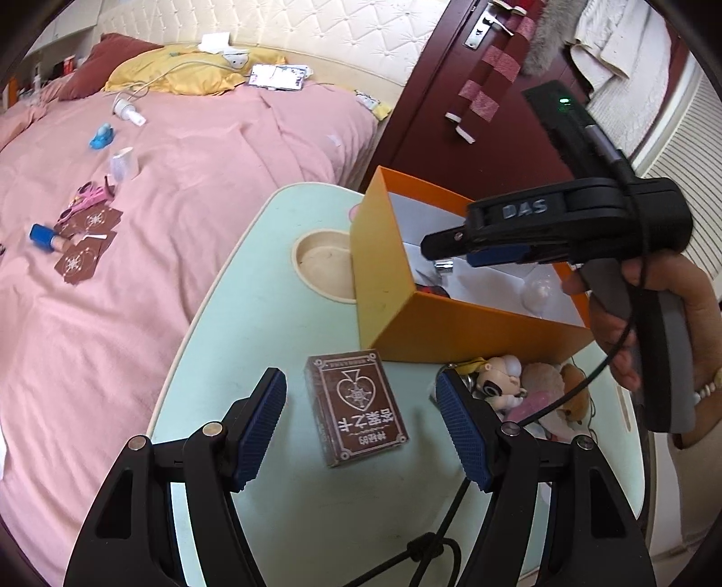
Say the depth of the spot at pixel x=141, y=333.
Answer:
~17.3cm.
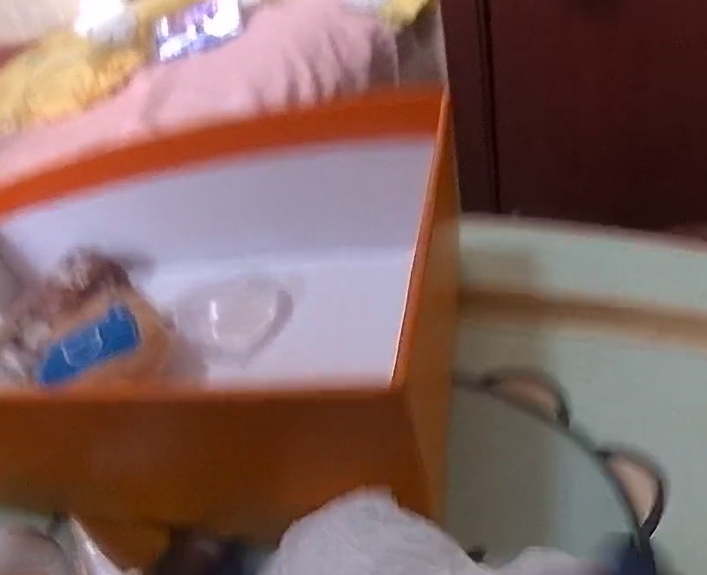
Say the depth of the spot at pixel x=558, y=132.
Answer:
~81.4cm.
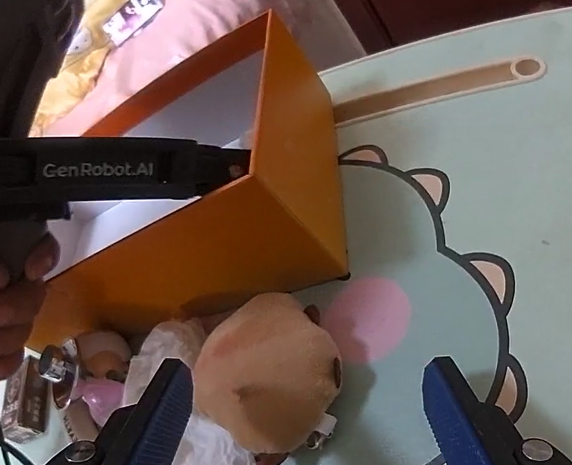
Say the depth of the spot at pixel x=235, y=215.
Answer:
~15.1cm.
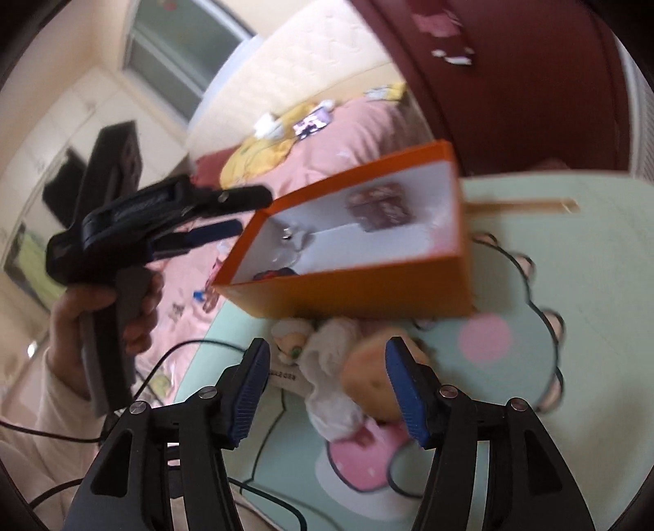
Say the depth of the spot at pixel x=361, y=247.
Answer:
~26.5cm.
